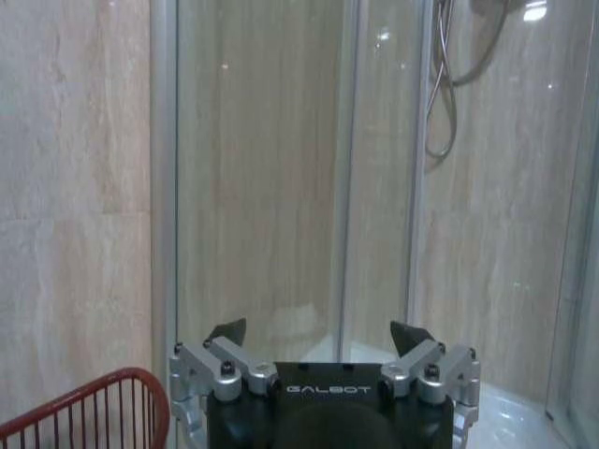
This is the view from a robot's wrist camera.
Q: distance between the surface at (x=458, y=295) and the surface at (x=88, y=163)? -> 102.7 cm.
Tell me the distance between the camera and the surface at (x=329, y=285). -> 82.5 cm.
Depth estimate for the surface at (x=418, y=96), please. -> 103.5 cm.
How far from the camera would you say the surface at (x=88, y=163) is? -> 45.4 cm.
